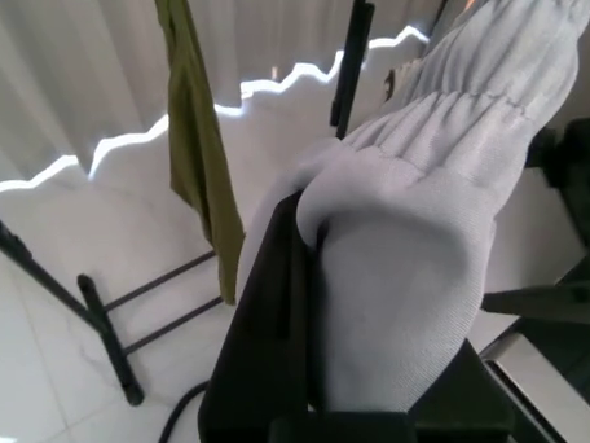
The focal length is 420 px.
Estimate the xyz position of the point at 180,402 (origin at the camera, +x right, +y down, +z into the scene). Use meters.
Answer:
(-0.300, 0.475, 1.096)

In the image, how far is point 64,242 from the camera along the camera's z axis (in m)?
1.303

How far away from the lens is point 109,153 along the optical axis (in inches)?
58.43

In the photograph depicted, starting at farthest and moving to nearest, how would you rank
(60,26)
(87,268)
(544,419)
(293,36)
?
(293,36)
(87,268)
(60,26)
(544,419)

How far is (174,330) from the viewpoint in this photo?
118.6 centimetres

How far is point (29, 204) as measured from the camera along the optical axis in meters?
1.361

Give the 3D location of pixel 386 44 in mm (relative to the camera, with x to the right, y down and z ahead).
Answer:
(439, -850, 2015)

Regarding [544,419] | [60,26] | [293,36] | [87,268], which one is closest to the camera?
[544,419]

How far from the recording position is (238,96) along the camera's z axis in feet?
5.503

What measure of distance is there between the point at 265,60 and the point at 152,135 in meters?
0.527

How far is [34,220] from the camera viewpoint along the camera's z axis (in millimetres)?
1334

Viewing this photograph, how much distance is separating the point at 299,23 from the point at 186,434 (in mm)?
1435

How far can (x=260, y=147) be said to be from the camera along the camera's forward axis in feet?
5.184

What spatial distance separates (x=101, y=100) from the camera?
1343mm

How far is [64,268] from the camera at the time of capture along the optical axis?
126.2cm

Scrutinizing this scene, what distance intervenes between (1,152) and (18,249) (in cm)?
75.5

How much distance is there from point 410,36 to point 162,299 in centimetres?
162.8

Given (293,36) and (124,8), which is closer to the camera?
(124,8)

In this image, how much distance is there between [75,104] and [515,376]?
53.33 inches

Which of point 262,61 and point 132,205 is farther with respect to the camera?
point 262,61

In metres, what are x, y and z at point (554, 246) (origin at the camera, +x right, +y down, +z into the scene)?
(0.868, 0.084, 1.400)

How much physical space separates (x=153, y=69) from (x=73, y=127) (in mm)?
319

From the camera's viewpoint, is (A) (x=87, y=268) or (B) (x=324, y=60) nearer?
(A) (x=87, y=268)
